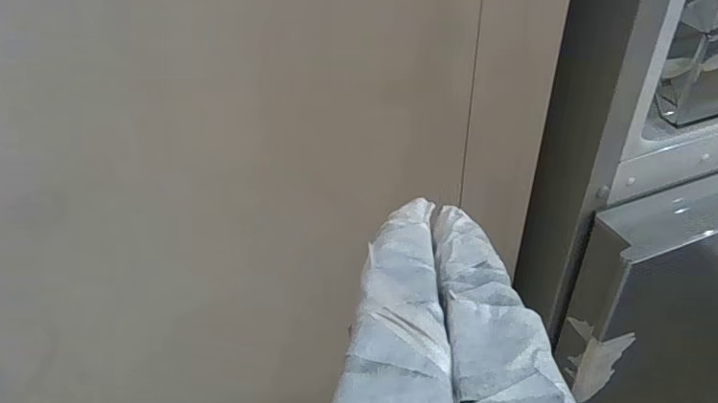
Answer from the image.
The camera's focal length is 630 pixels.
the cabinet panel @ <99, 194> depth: 334 millimeters
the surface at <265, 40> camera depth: 325 millimeters
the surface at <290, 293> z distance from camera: 442 millimeters
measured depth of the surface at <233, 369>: 462 millimeters
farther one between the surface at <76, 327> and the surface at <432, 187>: the surface at <432, 187>
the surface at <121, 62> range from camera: 301 millimeters
